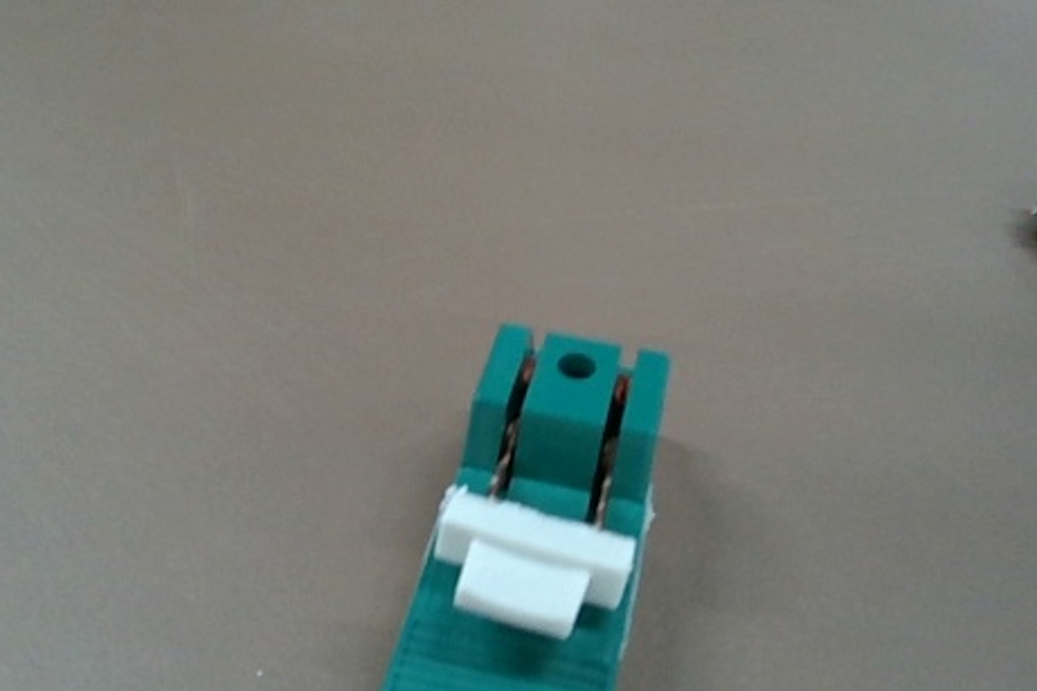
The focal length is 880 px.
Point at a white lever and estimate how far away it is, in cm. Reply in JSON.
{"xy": [529, 559], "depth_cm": 16.5}
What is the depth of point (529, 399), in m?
0.19
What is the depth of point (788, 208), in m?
0.33
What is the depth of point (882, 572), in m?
0.22
